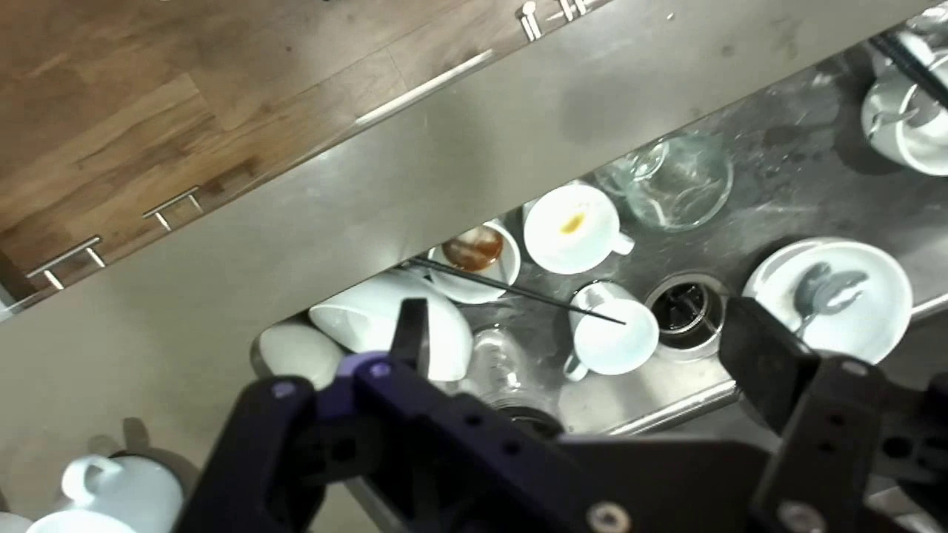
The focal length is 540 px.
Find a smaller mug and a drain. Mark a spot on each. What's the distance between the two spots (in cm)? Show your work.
Smaller mug: pixel (613, 346), depth ≈ 57.5 cm
Drain: pixel (686, 298), depth ≈ 64.7 cm
Difference across the image ≈ 11.4 cm
Depth difference = 64.7 - 57.5 = 7.2 cm
Distance = √(difference across the image² + depth difference²) = √(11.4² + 7.2²) = 13.5 cm
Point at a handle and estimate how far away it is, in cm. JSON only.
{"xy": [77, 493], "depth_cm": 38.4}
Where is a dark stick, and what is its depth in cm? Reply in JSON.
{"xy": [452, 271], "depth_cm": 51.7}
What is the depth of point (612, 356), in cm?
57.9
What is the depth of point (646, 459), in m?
0.091
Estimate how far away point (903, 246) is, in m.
0.605
